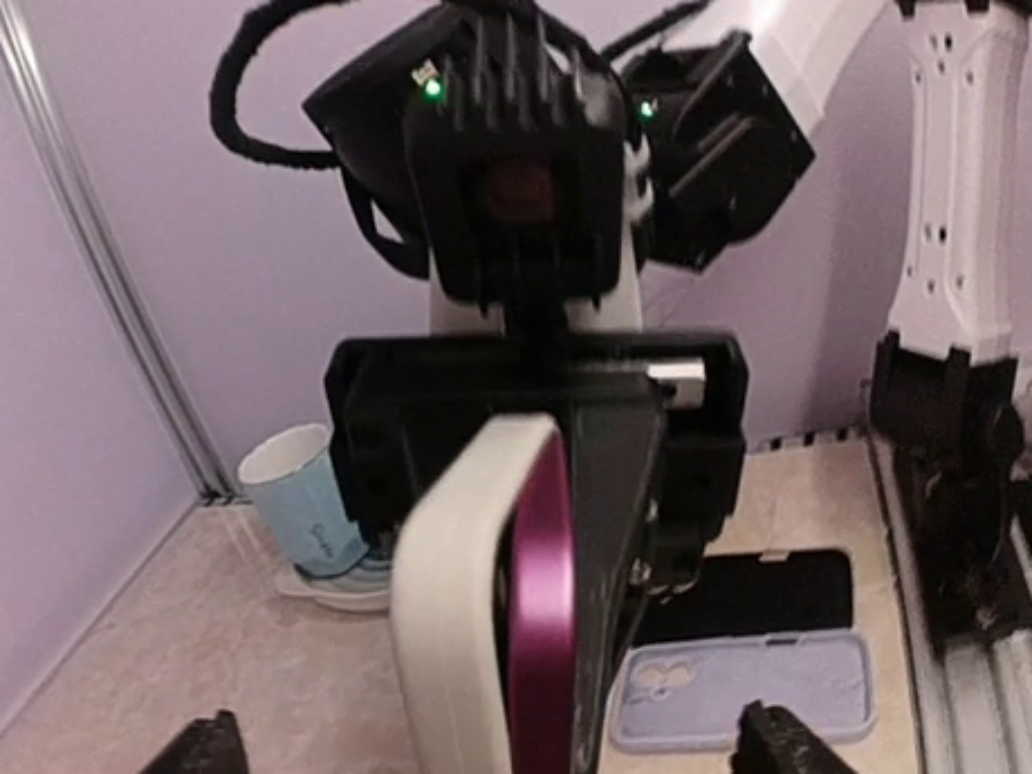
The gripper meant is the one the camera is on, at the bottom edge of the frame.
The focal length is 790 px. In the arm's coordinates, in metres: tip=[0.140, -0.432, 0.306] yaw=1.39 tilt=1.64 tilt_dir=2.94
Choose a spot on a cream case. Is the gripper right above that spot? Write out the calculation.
Cream case: pixel (447, 653)
Spot straight below the gripper: (487, 756)
Gap right in the image: about 0.003 m
Gap up in the image: about -0.008 m (measured parallel to the ground, though from here the point appears above the landing spot)
Image right, in the arm's axes = (cos(yaw), sin(yaw)) = (cos(1.39), sin(1.39)) = (0.180, 0.984)
Image up, in the arm's axes = (-sin(yaw), cos(yaw)) = (-0.984, 0.180)
Move = gap right * image right + gap up * image up = 0.003 * (0.180, 0.984) + (-0.008) * (-0.984, 0.180) = (0.008, 0.002) m
New position = tip + move = (0.140, -0.432) + (0.008, 0.002) = (0.148, -0.430) m
Distance to move = sqrt(0.008^2 + 0.002^2) = 0.008 m
Lined up (within 0.02 m)? 0.008 < 0.02, so yes
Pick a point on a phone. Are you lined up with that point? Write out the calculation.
Phone: pixel (537, 680)
Spot straight below the gripper: (487, 756)
Gap right in the image: about 0.011 m
Gap up in the image: about -0.007 m (measured parallel to the ground, though from here the point appears above the landing spot)
Image right, in the arm's axes = (cos(yaw), sin(yaw)) = (cos(1.39), sin(1.39)) = (0.180, 0.984)
Image up, in the arm's axes = (-sin(yaw), cos(yaw)) = (-0.984, 0.180)
Move = gap right * image right + gap up * image up = 0.011 * (0.180, 0.984) + (-0.007) * (-0.984, 0.180) = (0.009, 0.010) m
New position = tip + move = (0.140, -0.432) + (0.009, 0.010) = (0.149, -0.422) m
Distance to move = sqrt(0.009^2 + 0.010^2) = 0.013 m
Lined up (within 0.02 m)? 0.013 < 0.02, so yes
